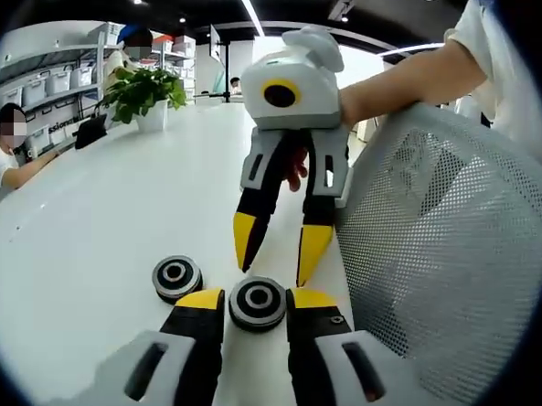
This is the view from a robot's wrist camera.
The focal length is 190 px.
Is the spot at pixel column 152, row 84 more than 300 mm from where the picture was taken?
yes
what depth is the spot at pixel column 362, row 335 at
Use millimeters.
I'd estimate 57 mm.
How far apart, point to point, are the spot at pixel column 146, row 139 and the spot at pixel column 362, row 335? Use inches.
It comes to 28.8 in.
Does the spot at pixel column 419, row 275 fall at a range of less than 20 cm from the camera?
yes
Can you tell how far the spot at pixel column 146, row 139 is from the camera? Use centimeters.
54.9 cm or so.
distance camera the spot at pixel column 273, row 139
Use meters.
Somewhere near 0.167 m.
